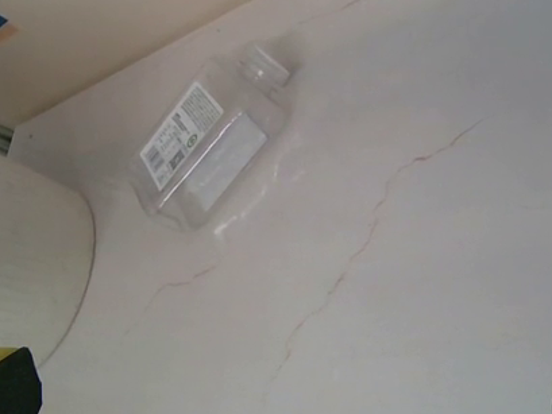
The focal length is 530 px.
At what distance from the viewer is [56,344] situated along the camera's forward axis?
0.54 metres

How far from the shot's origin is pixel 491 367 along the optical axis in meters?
0.28

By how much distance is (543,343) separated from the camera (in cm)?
27.0

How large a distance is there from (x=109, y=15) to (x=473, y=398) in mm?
521

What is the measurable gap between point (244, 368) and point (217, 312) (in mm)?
54

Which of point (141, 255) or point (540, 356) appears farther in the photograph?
point (141, 255)

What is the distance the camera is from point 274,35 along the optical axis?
491 mm

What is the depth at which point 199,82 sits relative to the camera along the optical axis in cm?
45.0

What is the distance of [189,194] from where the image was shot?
1.444ft

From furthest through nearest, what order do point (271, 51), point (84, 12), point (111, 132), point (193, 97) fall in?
1. point (111, 132)
2. point (84, 12)
3. point (271, 51)
4. point (193, 97)

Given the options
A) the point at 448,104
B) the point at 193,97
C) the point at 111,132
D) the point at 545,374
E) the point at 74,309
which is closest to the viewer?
the point at 545,374

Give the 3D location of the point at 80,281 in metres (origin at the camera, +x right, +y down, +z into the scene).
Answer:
(-0.198, 0.075, 0.542)

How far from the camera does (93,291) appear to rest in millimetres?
538

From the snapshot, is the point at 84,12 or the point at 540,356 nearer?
the point at 540,356

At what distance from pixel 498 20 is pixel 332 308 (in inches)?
8.76

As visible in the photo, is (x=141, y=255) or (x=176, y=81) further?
(x=176, y=81)

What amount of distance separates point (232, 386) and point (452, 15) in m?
0.31

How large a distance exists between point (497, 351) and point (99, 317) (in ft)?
1.23

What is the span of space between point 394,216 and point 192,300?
18.9 cm

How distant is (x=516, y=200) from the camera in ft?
0.99

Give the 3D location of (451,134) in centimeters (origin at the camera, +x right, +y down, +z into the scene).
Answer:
(11.5, -4.8, 34.2)

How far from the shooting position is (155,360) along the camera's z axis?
448mm

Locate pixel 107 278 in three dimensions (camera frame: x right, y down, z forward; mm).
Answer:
(-167, 70, 531)
